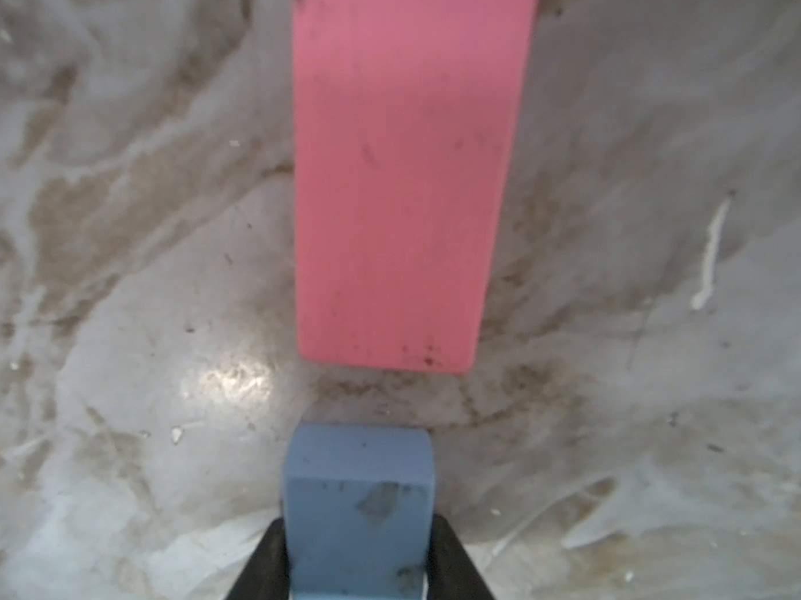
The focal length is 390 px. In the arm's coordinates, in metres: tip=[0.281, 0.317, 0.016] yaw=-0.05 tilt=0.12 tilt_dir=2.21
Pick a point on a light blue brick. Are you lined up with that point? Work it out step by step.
Light blue brick: pixel (359, 515)
Where the gripper would land: (361, 539)
Gap right in the picture ≈ 0.001 m
Gap up in the picture ≈ 0.020 m
Picture right, in the arm's axes = (cos(yaw), sin(yaw)) = (cos(-0.05), sin(-0.05)) = (0.999, -0.050)
Picture up, in the arm's axes = (-sin(yaw), cos(yaw)) = (0.050, 0.999)
Move = gap right × picture right + gap up × picture up = 0.001 × (0.999, -0.050) + 0.020 × (0.050, 0.999) = (0.002, 0.020) m
Target = tip + move = (0.281, 0.317) + (0.002, 0.020) = (0.283, 0.337) m
Length of the move = √(0.002² + 0.020²) = 0.02010 m
Lined up (within 0.02 m)? 0.02010 ≥ 0.02, so no
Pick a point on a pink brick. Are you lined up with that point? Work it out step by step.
Pink brick: pixel (403, 173)
Where the gripper would land: (361, 539)
Gap right in the picture ≈ 0.007 m
Gap up in the picture ≈ 0.079 m
Picture right, in the arm's axes = (cos(yaw), sin(yaw)) = (cos(-0.05), sin(-0.05)) = (0.999, -0.050)
Picture up, in the arm's axes = (-sin(yaw), cos(yaw)) = (0.050, 0.999)
Move = gap right × picture right + gap up × picture up = 0.007 × (0.999, -0.050) + 0.079 × (0.050, 0.999) = (0.011, 0.079) m
Target = tip + move = (0.281, 0.317) + (0.011, 0.079) = (0.292, 0.396) m
Length of the move = √(0.011² + 0.079²) = 0.080 m
Lined up (within 0.02 m)? 0.080 ≥ 0.02, so no
